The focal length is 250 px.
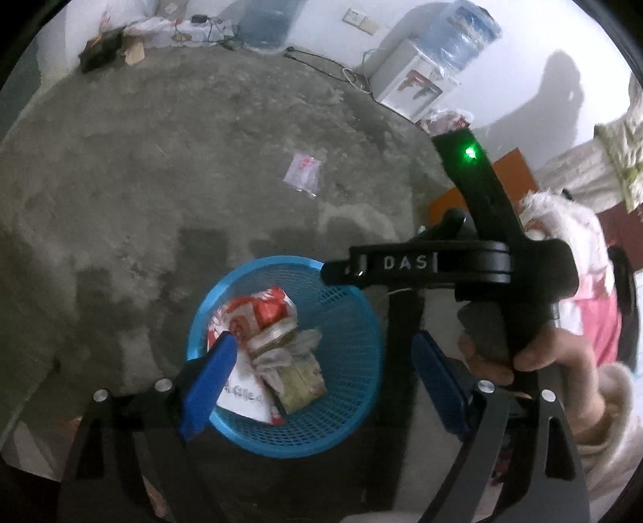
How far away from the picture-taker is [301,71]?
0.751 metres

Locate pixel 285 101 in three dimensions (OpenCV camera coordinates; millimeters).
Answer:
(-110, -543, 653)

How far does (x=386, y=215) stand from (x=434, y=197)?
316mm

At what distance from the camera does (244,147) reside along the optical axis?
536 millimetres

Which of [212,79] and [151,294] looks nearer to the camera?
[151,294]

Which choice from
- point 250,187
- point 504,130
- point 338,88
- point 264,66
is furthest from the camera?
point 504,130

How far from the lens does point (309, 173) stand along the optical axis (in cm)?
60.0

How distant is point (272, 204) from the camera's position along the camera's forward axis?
527mm

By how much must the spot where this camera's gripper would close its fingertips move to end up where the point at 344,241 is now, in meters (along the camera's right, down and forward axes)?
(0.055, -0.108, 0.454)

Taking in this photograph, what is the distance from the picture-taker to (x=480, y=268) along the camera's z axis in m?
0.102

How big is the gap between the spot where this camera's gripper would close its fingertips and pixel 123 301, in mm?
408

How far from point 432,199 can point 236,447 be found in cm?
94.3

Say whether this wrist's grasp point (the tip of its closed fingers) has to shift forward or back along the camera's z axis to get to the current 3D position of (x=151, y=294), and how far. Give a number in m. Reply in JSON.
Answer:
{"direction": "forward", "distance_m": 0.239}

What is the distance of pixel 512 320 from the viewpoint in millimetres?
99

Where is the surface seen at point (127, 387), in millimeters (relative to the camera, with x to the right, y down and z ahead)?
(-334, 198, 303)

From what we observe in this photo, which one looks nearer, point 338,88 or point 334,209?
point 334,209

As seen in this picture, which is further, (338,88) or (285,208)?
(338,88)

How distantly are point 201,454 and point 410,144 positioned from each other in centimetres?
119.7

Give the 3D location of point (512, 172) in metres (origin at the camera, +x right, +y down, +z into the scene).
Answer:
(0.568, -0.298, 0.536)

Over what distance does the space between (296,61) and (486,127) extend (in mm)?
1157

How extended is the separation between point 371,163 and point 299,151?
25.0 centimetres

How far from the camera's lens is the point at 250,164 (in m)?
0.530

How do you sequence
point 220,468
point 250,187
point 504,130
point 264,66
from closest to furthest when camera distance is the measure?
point 220,468 → point 250,187 → point 264,66 → point 504,130

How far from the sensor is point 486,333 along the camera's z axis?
11.5 cm

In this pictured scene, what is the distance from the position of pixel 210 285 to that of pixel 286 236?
0.188 meters

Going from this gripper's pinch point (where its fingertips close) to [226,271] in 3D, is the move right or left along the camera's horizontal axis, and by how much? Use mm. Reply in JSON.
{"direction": "left", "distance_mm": 176}

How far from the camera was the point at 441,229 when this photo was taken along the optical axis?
142mm
